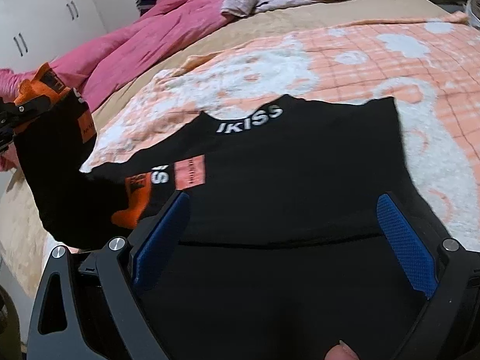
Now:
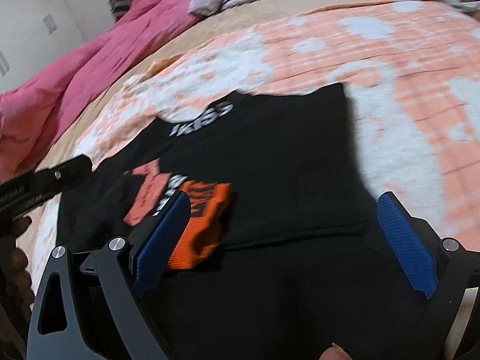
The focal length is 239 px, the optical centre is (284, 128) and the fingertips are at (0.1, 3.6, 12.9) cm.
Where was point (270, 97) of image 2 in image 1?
[325, 104]
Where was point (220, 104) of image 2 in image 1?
[272, 106]
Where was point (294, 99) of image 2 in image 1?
[348, 108]
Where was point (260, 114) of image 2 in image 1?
[313, 120]
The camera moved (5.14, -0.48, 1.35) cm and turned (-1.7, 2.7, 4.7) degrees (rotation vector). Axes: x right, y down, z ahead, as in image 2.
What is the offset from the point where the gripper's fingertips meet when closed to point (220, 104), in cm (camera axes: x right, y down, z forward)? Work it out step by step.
In image 1: (272, 106)
Lens distortion: small
Without the rotation = (272, 106) rotated by (1.7, -2.7, -4.7) degrees = (259, 100)
Parallax in x = 259 - 220 = 39 px
Pixels from centre = 259 - 284 = -25 px
Depth = (focal length × move right - pixels from centre × move ahead) / parallax = (239 × 5.14 - (-25) × 1.35) / 39 = (1228.46 - (-33.75)) / 39 = 1262.21 / 39 = 32.4 cm
Right of the camera ≈ -8.8 cm
Down from the camera ≈ -3.4 cm
From the fingertips = (right, down, depth) - fingertips = (-8.8, -3.4, 32.4) - (0.1, 3.6, 12.9) = (-8.9, -7.0, 19.5) cm
If I closed now, would that point be between the fingertips? no
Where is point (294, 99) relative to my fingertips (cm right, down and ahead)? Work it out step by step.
In image 1: (348, 108)
Lens distortion: too large to triangulate
Depth ≈ 28.5 cm
Right of the camera = (x - centre x) × depth / focal length = (294 - 284) × 28.5 / 239 = 1.2 cm
Down from the camera = (y - centre y) × depth / focal length = (99 - 128) × 28.5 / 239 = -3.5 cm
From the fingertips = (right, down, depth) - fingertips = (1.2, -3.5, 28.5) - (0.1, 3.6, 12.9) = (1.1, -7.1, 15.6) cm
If I closed now, would that point be between the fingertips? no
